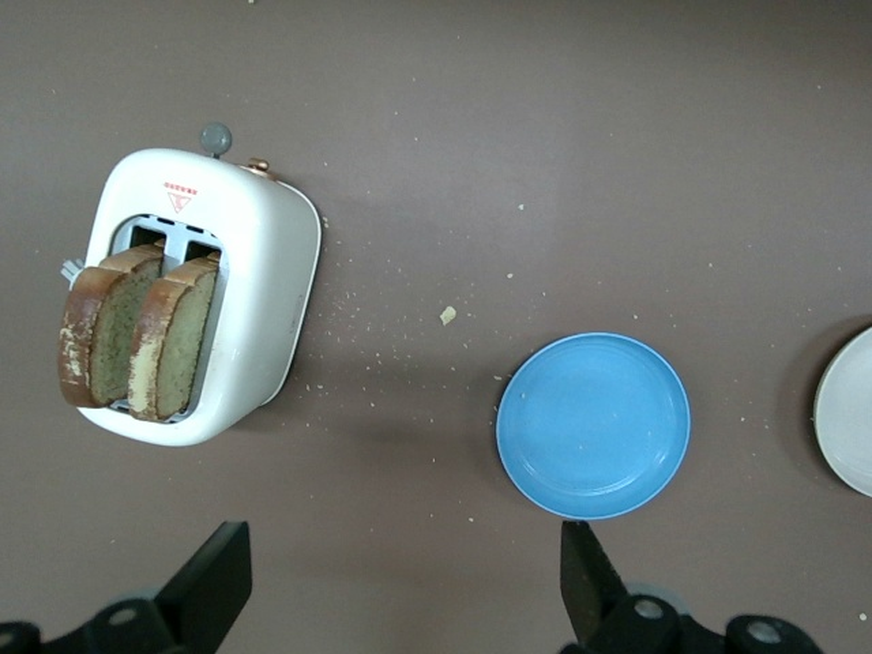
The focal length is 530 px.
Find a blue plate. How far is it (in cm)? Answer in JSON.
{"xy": [594, 412], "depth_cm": 55.2}
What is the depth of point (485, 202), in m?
0.529
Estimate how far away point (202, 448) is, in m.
0.567
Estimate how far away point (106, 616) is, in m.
0.102
